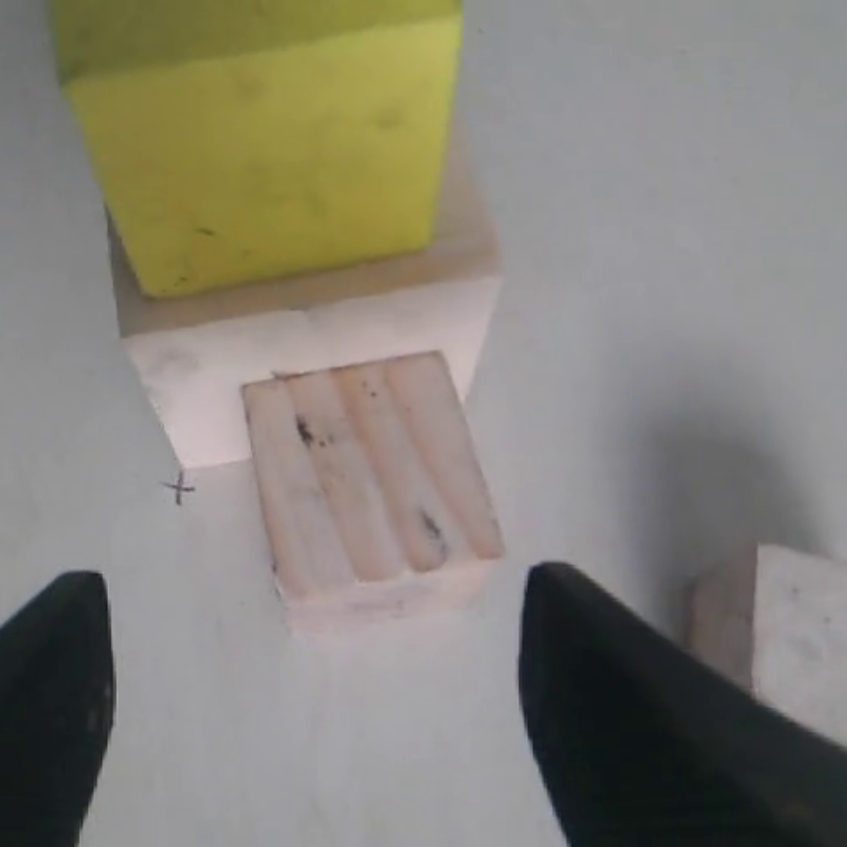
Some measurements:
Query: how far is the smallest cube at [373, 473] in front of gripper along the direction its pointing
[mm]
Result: 72
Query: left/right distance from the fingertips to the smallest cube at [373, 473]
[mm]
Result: 14 right
